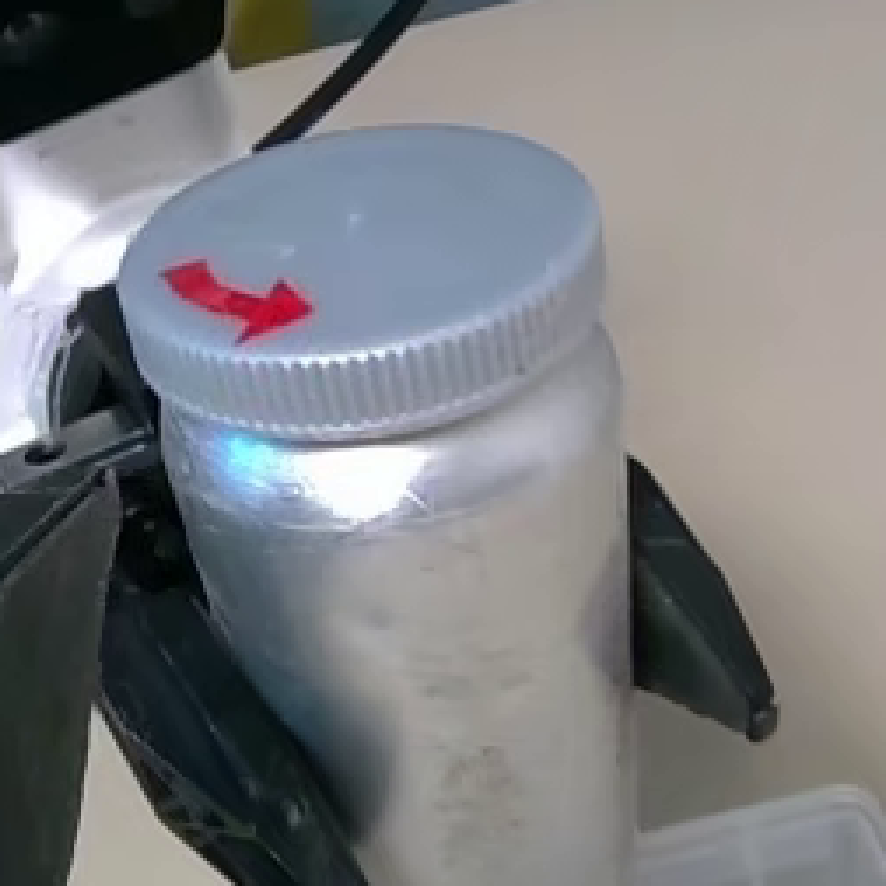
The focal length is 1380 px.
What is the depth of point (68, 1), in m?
0.186
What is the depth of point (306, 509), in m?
0.138
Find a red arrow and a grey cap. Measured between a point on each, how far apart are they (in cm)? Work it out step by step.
Red arrow: pixel (278, 306), depth ≈ 13.4 cm
Grey cap: pixel (372, 281), depth ≈ 13.5 cm
Offset across the image ≈ 0.9 cm
Depth offset = 13.5 − 13.4 = 0.1 cm
Straight-line distance = √(offset across the image² + depth offset²) = √(0.9² + 0.1²) = 0.9 cm
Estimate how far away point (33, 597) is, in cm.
9.9
